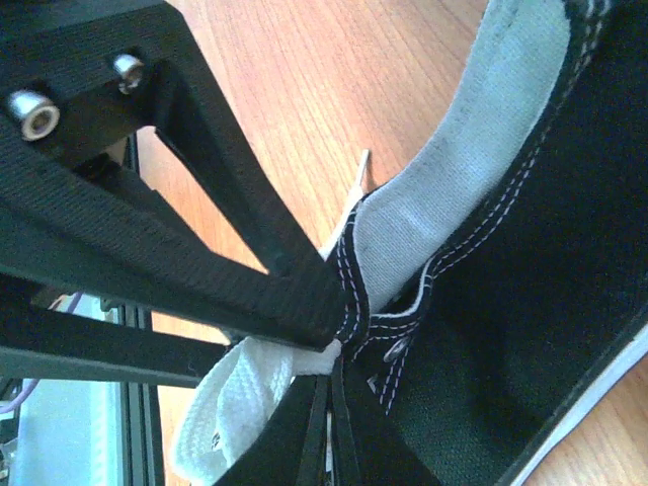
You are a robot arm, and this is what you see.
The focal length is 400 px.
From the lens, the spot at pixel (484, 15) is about 8 centimetres away.
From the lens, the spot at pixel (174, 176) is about 33 centimetres away.
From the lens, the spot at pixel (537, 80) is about 8 centimetres away.
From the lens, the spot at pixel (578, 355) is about 9 centimetres away.
